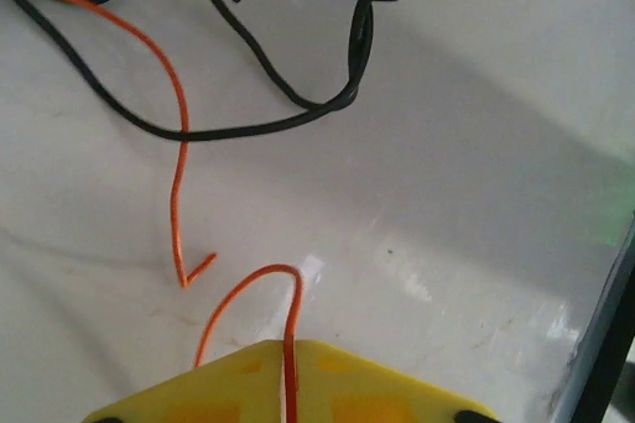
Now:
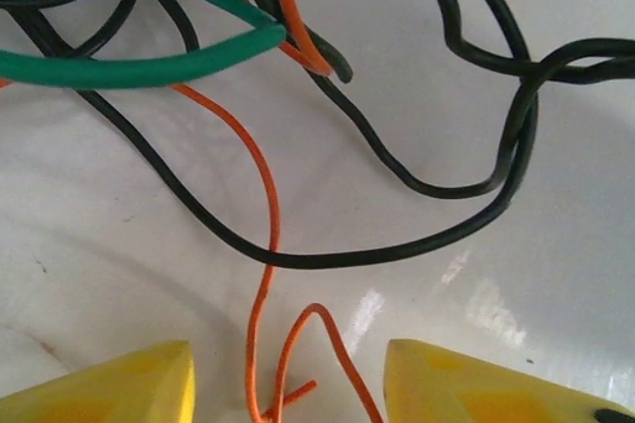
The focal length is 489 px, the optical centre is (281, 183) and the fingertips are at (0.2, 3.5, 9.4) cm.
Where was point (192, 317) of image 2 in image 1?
[118, 193]
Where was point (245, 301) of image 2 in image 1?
[163, 183]
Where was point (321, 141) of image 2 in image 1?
[224, 63]
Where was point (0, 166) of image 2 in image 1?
out of view
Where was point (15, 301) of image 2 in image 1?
out of view
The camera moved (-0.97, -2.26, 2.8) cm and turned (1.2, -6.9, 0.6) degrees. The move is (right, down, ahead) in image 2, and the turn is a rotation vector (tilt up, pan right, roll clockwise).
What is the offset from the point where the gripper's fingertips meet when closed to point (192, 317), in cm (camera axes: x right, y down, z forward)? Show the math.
In image 1: (118, 193)
Lens distortion: small
Without the rotation = (118, 193) rotated by (-1.2, 6.9, -0.6) degrees = (181, 204)
Parallax in y = 204 - 317 = -113 px
Pixels from centre = 204 - 183 = 21 px
Depth = (focal length * move down - pixels from centre * move ahead) / parallax = (489 * (-2.26) - 21 * 2.8) / (-113) = (-1105.14 - 58.8) / (-113) = -1163.94 / (-113) = 10.3 cm
Right of the camera = (x - centre x) * depth / focal length = (192 - 281) * 10.3 / 489 = -1.9 cm
Down from the camera = (y - centre y) * depth / focal length = (317 - 183) * 10.3 / 489 = 2.8 cm
From the fingertips = (right, down, depth) - fingertips = (-1.9, 2.8, 10.3) - (0.2, 3.5, 9.4) = (-2.1, -0.7, 0.9) cm
Between the fingers? maybe
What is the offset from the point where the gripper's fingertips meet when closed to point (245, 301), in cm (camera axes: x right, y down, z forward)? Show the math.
In image 1: (163, 183)
Lens distortion: small
Without the rotation = (163, 183) rotated by (-1.2, 6.9, -0.6) degrees = (224, 194)
Parallax in y = 194 - 301 = -107 px
Pixels from centre = 194 - 183 = 11 px
Depth = (focal length * move down - pixels from centre * move ahead) / parallax = (489 * (-2.26) - 11 * 2.8) / (-107) = (-1105.14 - 30.8) / (-107) = -1135.94 / (-107) = 10.6 cm
Right of the camera = (x - centre x) * depth / focal length = (245 - 281) * 10.6 / 489 = -0.8 cm
Down from the camera = (y - centre y) * depth / focal length = (301 - 183) * 10.6 / 489 = 2.6 cm
From the fingertips = (right, down, depth) - fingertips = (-0.8, 2.6, 10.6) - (0.2, 3.5, 9.4) = (-1.0, -0.9, 1.2) cm
Between the fingers? no
